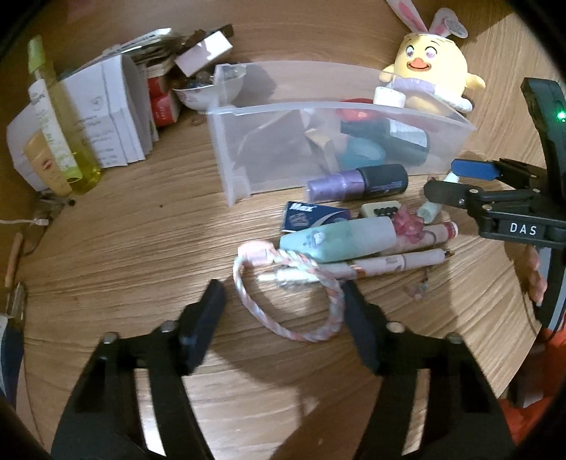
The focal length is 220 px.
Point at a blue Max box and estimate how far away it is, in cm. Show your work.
Location: (299, 216)
Edge pixels: (283, 216), (350, 216)
Size in the image = 350 - 283 = 67 px
True size ≈ 4.9 cm
Distance from the camera = focal length · true size / size in the image = 220 · 4.9 / 67 = 16.1 cm
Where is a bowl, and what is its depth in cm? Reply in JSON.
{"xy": [199, 99], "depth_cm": 22.9}
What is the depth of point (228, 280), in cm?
12.9
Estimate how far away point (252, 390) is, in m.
0.090
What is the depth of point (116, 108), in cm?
14.6
